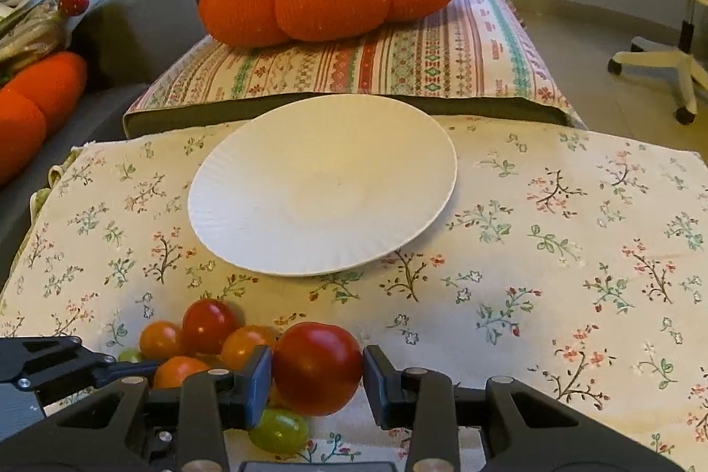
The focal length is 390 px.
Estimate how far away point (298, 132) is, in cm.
35.3
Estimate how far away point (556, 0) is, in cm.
124.5
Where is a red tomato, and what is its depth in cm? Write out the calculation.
Location: (317, 367)
Edges: (315, 416), (319, 322)
Apparent size = √((319 - 315)² + (416 - 322)²) = 94 px
Actual size ≈ 3.5 cm
Distance from the camera = focal length × actual size / apparent size = 390 × 3.5 / 94 = 14.5 cm
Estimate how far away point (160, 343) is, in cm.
24.5
